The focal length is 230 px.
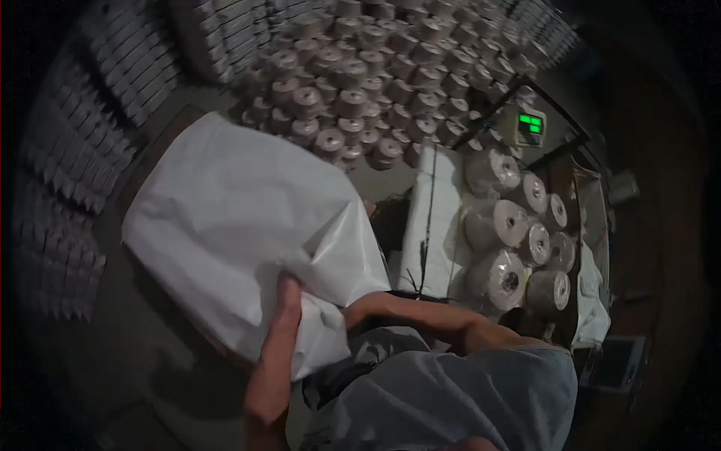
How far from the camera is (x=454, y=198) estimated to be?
2.822 feet

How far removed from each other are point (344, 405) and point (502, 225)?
0.694 meters

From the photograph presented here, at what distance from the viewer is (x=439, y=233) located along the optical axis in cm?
80.8

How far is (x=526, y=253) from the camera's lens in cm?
70.3

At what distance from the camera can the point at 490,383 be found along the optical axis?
18.6 centimetres

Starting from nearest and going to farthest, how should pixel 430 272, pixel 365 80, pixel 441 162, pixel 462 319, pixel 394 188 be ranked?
pixel 462 319
pixel 430 272
pixel 441 162
pixel 365 80
pixel 394 188

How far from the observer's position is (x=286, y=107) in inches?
57.09

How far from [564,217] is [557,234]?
0.116 meters

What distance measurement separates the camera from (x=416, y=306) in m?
0.454

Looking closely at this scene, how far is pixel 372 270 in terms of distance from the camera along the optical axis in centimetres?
57.6

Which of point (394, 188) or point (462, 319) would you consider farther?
point (394, 188)

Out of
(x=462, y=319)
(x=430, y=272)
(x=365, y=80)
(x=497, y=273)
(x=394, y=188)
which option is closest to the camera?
(x=462, y=319)

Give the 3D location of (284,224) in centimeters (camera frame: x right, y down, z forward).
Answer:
(-17.3, -0.7, 46.6)

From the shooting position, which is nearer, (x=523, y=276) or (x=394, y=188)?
(x=523, y=276)

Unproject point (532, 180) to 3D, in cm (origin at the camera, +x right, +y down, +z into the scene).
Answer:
(68.5, -19.7, 76.7)

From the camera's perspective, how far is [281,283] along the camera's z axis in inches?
16.19

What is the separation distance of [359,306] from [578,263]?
5.237 feet

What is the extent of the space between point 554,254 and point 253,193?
1.156 m

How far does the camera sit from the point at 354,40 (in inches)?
51.66

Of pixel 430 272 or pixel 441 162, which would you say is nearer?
pixel 430 272

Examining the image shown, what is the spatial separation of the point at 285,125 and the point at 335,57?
2.026ft

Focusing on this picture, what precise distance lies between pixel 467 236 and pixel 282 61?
1616 mm

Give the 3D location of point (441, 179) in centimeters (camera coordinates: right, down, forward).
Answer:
(28.9, -18.7, 86.0)
